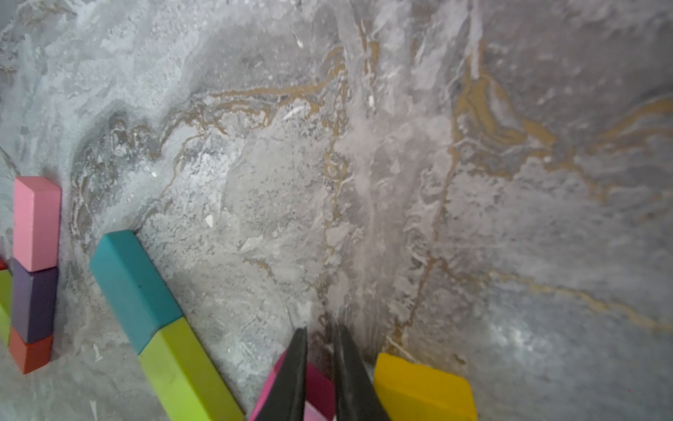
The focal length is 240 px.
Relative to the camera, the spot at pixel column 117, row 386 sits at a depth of 17cm.
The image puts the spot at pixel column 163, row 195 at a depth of 13cm.
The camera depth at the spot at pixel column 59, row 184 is 18cm.
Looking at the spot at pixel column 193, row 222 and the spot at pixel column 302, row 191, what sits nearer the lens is the spot at pixel column 302, row 191.
